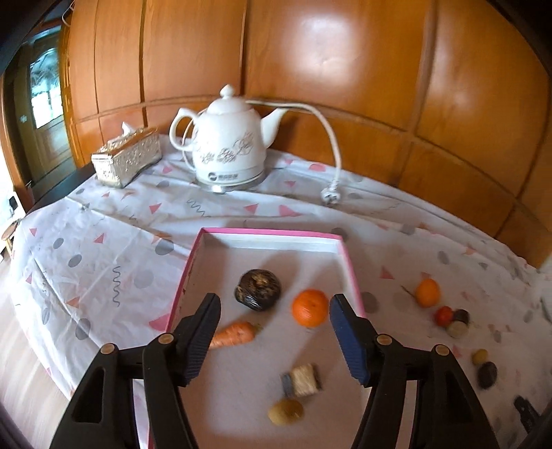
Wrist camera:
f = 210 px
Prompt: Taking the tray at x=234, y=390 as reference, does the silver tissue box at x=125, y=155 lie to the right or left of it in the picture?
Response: Left.

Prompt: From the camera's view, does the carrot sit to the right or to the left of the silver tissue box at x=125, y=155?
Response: Right.

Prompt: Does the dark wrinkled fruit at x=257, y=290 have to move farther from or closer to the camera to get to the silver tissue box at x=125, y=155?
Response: Farther.

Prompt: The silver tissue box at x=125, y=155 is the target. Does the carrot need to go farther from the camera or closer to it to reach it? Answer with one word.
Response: Farther.

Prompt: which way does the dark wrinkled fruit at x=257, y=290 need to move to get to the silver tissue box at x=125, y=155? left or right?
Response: Left.

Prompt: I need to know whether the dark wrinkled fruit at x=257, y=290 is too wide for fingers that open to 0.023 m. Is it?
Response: Yes.

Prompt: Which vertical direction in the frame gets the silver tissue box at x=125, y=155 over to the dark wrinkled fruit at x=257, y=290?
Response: Down.

